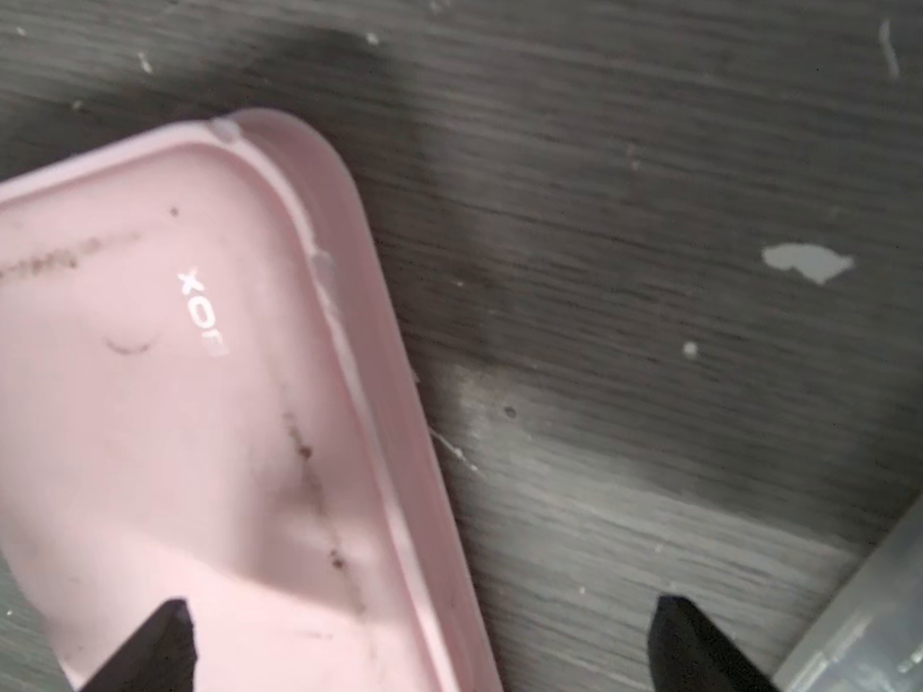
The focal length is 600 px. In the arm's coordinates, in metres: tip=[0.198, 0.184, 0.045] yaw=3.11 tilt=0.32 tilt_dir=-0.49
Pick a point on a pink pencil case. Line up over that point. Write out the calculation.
Pink pencil case: pixel (140, 326)
Going straight down, the gripper lands at: (450, 562)
Gap right in the picture ~ -0.049 m
Gap up in the picture ~ 0.040 m
Picture right, in the arm's axes = (cos(yaw), sin(yaw)) = (cos(3.11), sin(3.11)) = (-1.000, 0.032)
Picture up, in the arm's axes = (-sin(yaw), cos(yaw)) = (-0.032, -1.000)
Move = gap right * picture right + gap up * picture up = -0.049 * (-1.000, 0.032) + 0.040 * (-0.032, -1.000) = (0.048, -0.042) m
Goal = tip + move = (0.198, 0.184) + (0.048, -0.042) = (0.246, 0.142) m
Distance to move = sqrt(0.048**2 + (-0.042)**2) = 0.064 m
Already lined up (within 0.02 m)? 0.064 >= 0.02, so no
